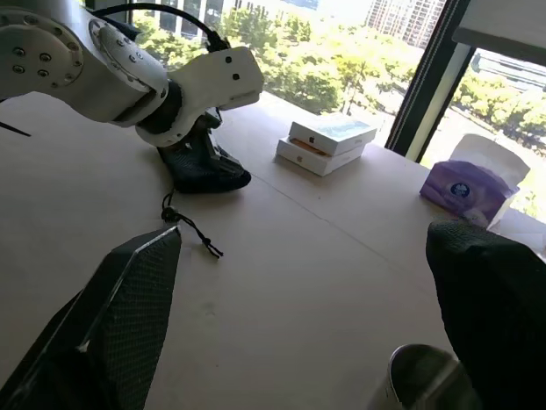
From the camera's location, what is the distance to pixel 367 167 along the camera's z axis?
2.058 ft

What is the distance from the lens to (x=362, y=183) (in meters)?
0.558

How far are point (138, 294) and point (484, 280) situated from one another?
0.070 metres

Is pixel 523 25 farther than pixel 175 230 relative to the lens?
Yes

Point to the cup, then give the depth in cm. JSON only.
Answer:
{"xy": [420, 381], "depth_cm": 22.0}

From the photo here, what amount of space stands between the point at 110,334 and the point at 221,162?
380 millimetres

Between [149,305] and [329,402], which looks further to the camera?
[329,402]

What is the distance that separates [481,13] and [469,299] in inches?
35.69

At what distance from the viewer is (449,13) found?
2.570 feet

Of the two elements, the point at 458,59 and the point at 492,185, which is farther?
the point at 458,59

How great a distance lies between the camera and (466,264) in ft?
0.240

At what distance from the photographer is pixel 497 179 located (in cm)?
53.1

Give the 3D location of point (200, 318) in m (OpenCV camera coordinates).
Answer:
(-0.056, 0.088, 0.269)

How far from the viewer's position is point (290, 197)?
1.513 feet

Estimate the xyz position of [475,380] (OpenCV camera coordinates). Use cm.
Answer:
(4.3, 3.7, 7.2)

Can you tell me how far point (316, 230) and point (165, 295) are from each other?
335mm

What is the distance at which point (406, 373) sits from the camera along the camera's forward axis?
0.219 meters

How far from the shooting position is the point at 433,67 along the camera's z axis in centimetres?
81.9
